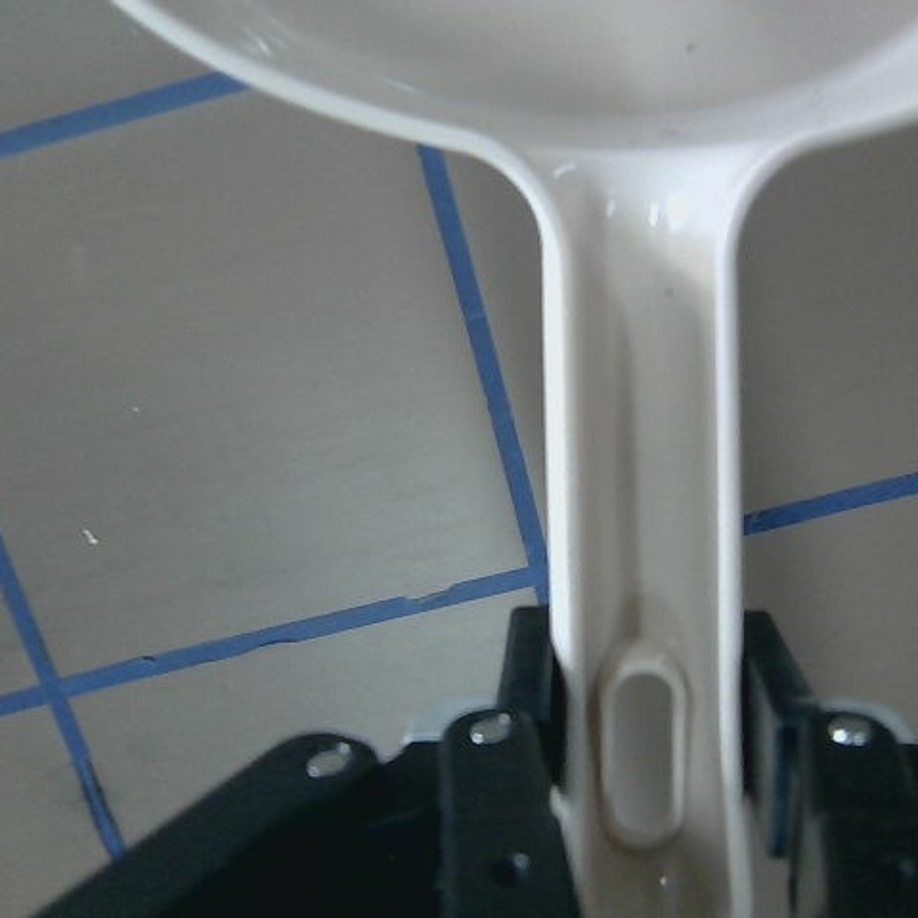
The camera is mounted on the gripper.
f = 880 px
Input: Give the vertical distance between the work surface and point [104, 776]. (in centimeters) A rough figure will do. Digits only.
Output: 0
